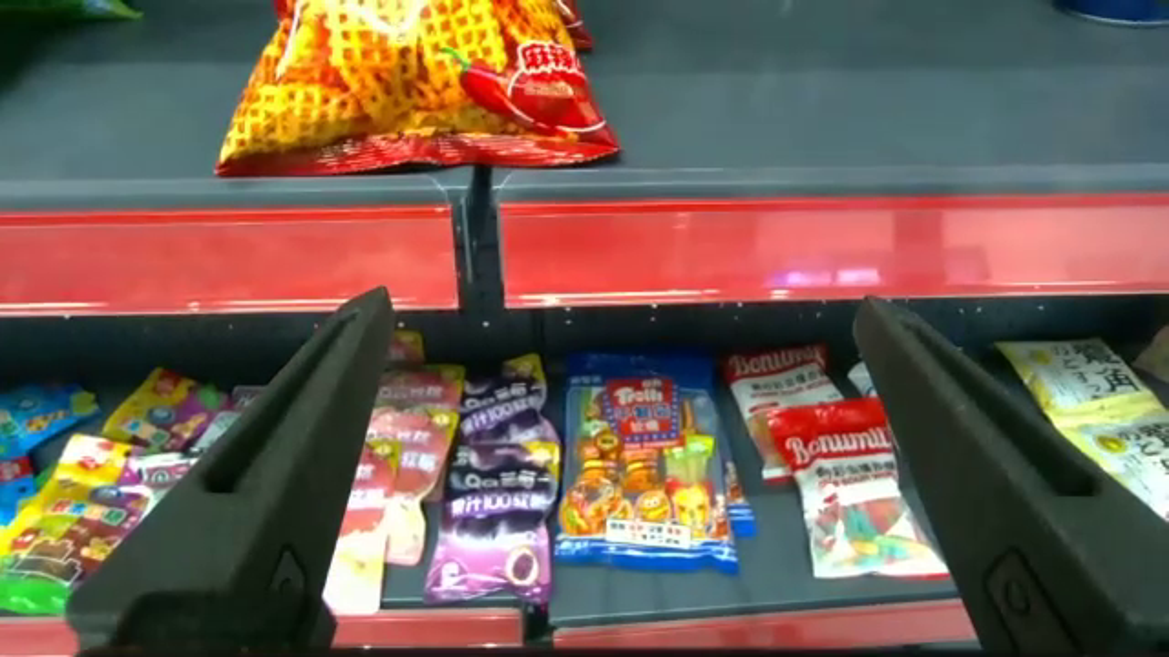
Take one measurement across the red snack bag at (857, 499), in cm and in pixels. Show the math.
Physical span ≈ 15.5 cm
Edges: (827, 403), (881, 574)
Span in pixels = sqrt((881 - 827)^2 + (574 - 403)^2) = 179 px
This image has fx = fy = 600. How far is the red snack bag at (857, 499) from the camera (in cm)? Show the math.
Distance = focal length * physical span / span in pixels = 600 * 15.5 / 179 = 52.0 cm
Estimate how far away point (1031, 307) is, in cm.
64.6
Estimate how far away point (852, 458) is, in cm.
54.4
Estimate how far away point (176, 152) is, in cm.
24.0
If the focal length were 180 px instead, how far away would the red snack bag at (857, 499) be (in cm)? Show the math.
Distance = focal length * physical span / span in pixels = 180 * 15.5 / 179 = 15.6 cm
